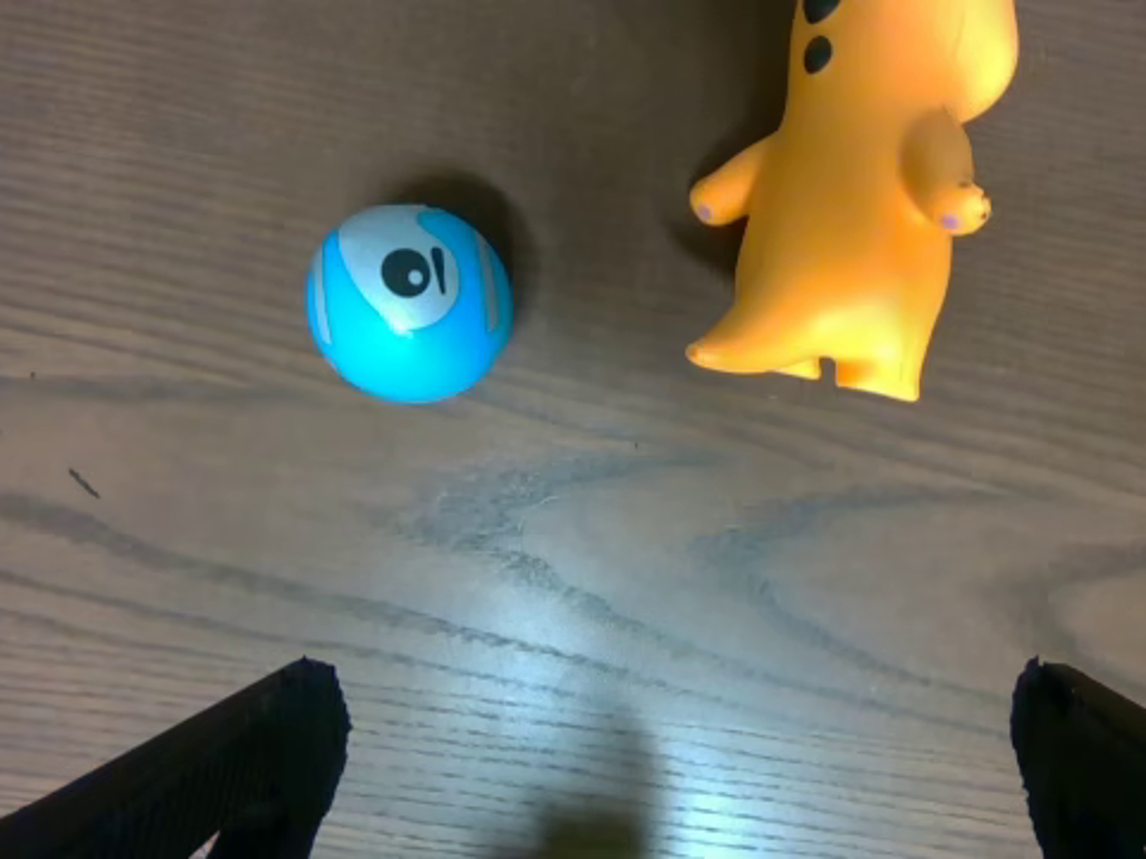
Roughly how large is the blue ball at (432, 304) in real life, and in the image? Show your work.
Physical size ~ 5.6 cm
Edge pixels: (306, 304), (512, 304)
Size in pixels = 512 - 306 = 206 px
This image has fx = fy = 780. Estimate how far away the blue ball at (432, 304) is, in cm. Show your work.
Depth = focal length * physical size / size in pixels = 780 * 5.6 / 206 = 21.2 cm
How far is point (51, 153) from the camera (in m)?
0.254
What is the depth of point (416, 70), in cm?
25.9
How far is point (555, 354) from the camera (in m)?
0.268
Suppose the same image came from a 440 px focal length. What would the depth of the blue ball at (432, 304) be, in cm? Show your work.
Depth = focal length * physical size / size in pixels = 440 * 5.6 / 206 = 12.0 cm
